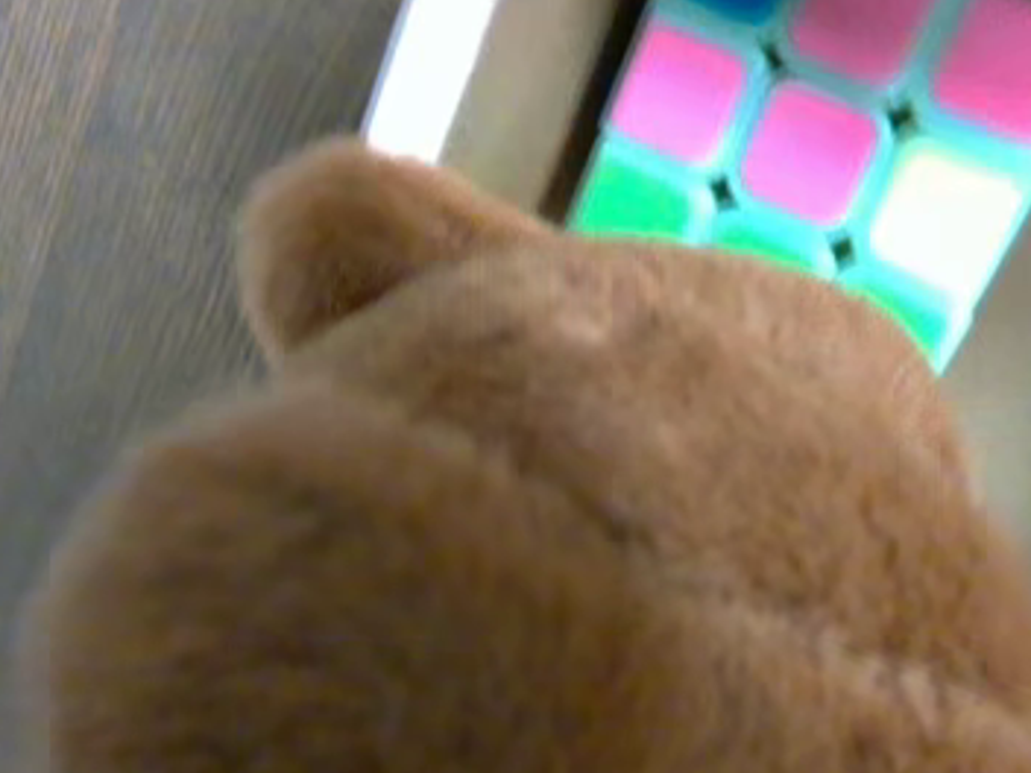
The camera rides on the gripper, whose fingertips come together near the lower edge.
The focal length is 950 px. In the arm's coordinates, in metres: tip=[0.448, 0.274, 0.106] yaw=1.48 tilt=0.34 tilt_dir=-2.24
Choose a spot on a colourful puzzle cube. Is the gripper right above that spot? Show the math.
Colourful puzzle cube: pixel (856, 77)
Going straight down, the gripper lands at: (759, 448)
Offset right in the image: about 0.018 m
Offset up in the image: about 0.069 m
Image right, in the arm's axes = (cos(yaw), sin(yaw)) = (cos(1.48), sin(1.48)) = (0.091, 0.996)
Image up, in the arm's axes = (-sin(yaw), cos(yaw)) = (-0.996, 0.091)
Move = offset right * image right + offset up * image up = 0.018 * (0.091, 0.996) + 0.069 * (-0.996, 0.091) = (-0.067, 0.024) m
New position = tip + move = (0.448, 0.274) + (-0.067, 0.024) = (0.381, 0.298) m
Length of the move = sqrt((-0.067)^2 + 0.024^2) = 0.071 m
Lined up (within 0.02 m)? 0.071 >= 0.02, so no
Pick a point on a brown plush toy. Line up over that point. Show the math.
Brown plush toy: pixel (549, 642)
Going straight down, the gripper lands at: (759, 448)
Offset right in the image: about 0.003 m
Offset up in the image: about 0.024 m (measured in the arm's xy plane; from this camera angle, the point appears below the landing spot)
Image right, in the arm's axes = (cos(yaw), sin(yaw)) = (cos(1.48), sin(1.48)) = (0.091, 0.996)
Image up, in the arm's axes = (-sin(yaw), cos(yaw)) = (-0.996, 0.091)
Move = offset right * image right + offset up * image up = 0.003 * (0.091, 0.996) + 0.024 * (-0.996, 0.091) = (-0.024, 0.005) m
New position = tip + move = (0.448, 0.274) + (-0.024, 0.005) = (0.424, 0.279) m
Length of the move = sqrt((-0.024)^2 + 0.005^2) = 0.025 m
Already lined up (within 0.02 m)? 0.025 >= 0.02, so no
